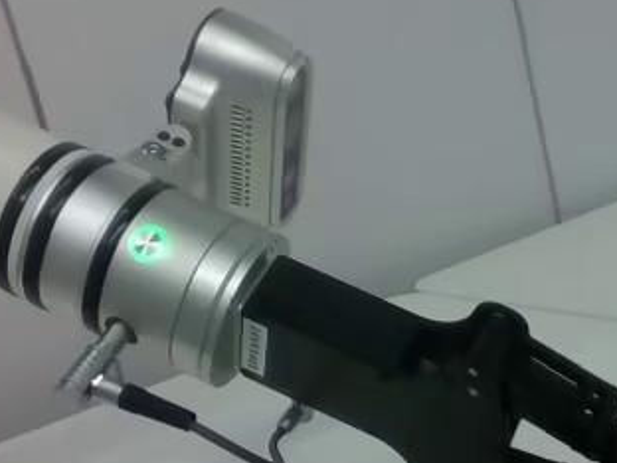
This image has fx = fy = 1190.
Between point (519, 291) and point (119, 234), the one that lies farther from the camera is point (519, 291).
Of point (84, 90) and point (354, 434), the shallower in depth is point (354, 434).
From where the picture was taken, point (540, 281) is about 81.9 centimeters away.
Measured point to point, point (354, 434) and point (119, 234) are 24.6 centimeters apart.
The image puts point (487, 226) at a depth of 98.2 centimeters.
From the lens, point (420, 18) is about 94.1 centimeters away.
